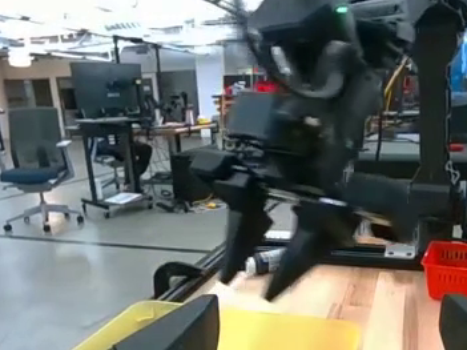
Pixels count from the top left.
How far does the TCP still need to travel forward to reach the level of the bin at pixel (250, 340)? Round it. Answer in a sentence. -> The approach depth from the fingertips to the bin at pixel (250, 340) is about 0.31 metres.
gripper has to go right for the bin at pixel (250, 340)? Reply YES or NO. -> NO
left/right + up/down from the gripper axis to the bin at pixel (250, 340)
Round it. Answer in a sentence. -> To line the gripper up with the bin at pixel (250, 340) in its own frame, it should move 0.06 metres to the left and 0.21 metres down.
